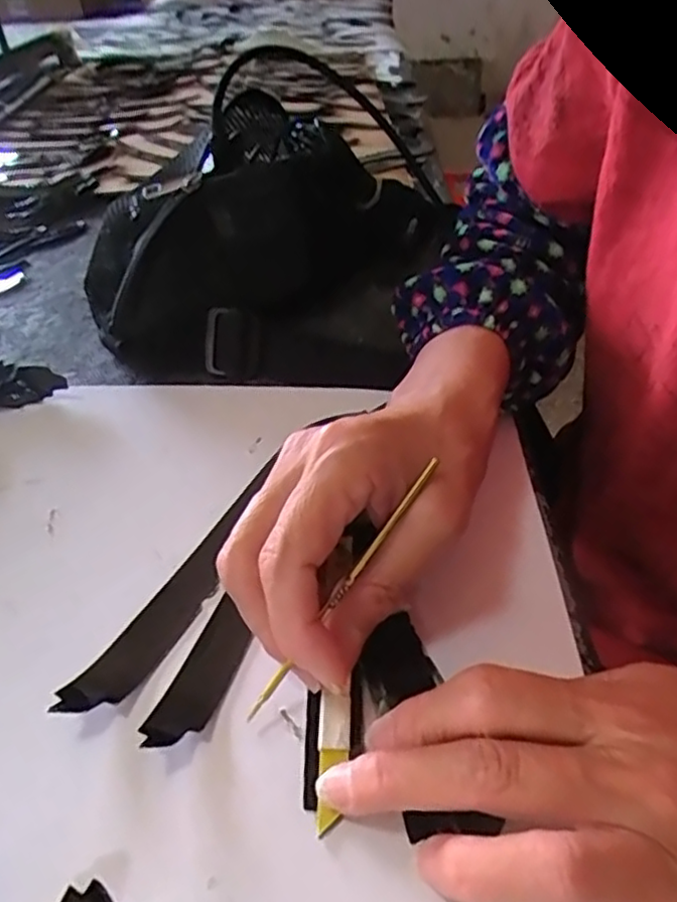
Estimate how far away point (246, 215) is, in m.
0.349
